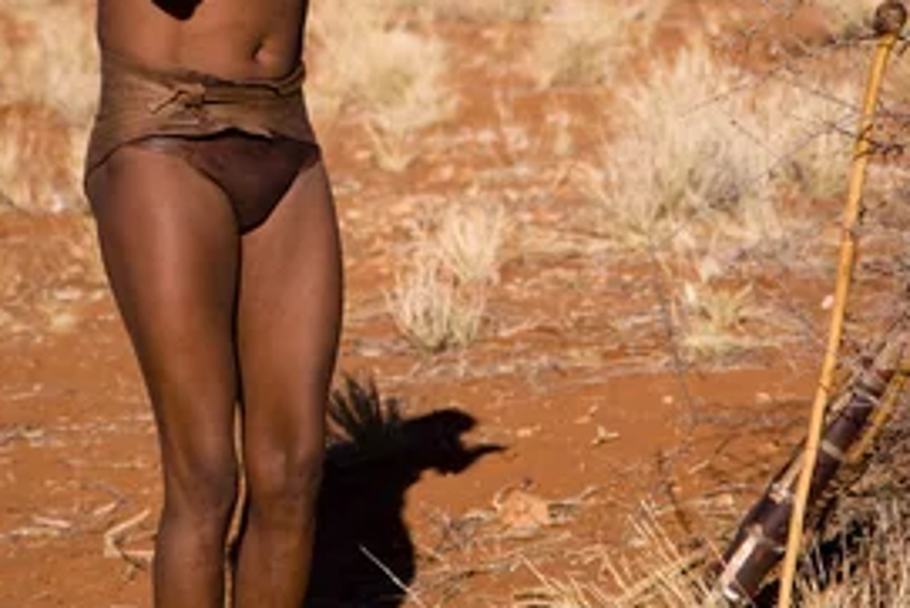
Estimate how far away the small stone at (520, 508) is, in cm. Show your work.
Endpoints: (494, 511), (553, 511)
True size: about 13.7 cm
Apparent size = 553 - 494 = 59 px
Focal length: about 2110 px
Distance = focal length * true size / apparent size = 2110 * 13.7 / 59 = 489.9 cm
